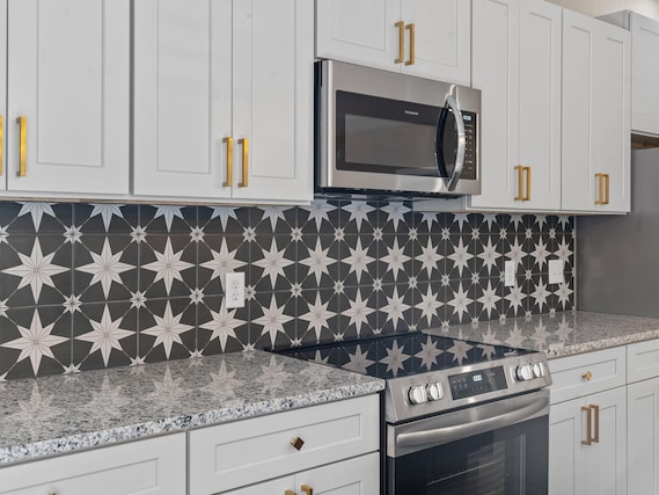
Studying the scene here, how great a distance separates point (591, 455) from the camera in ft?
9.07

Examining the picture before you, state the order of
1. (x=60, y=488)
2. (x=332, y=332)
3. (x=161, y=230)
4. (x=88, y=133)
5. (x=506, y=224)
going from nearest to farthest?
(x=60, y=488), (x=88, y=133), (x=161, y=230), (x=332, y=332), (x=506, y=224)

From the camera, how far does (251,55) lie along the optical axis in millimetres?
2060

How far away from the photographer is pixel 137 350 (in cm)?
220

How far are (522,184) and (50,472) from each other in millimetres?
2053

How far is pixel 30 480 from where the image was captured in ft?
4.65

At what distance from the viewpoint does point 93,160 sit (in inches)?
70.3

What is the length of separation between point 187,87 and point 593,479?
2.12 metres

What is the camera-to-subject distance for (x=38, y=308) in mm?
2018

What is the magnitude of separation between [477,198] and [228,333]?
41.1 inches

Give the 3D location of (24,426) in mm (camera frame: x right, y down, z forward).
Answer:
(-639, 374, 1523)

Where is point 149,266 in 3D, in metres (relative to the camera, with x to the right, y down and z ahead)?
(-0.55, 0.06, 2.22)

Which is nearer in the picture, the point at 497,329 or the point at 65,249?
the point at 65,249

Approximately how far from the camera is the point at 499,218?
10.8ft

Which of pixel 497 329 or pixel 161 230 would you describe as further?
pixel 497 329

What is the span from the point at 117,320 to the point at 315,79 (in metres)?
0.95

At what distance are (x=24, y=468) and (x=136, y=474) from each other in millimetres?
237

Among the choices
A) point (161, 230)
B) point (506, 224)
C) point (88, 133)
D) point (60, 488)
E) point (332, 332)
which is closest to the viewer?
point (60, 488)

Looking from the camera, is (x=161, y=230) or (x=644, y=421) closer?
(x=161, y=230)

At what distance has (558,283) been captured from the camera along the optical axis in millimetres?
3585

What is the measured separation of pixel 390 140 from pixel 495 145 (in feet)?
1.91

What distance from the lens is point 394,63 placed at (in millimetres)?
2396

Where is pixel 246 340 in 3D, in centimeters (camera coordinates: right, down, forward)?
(-28, 31, 244)
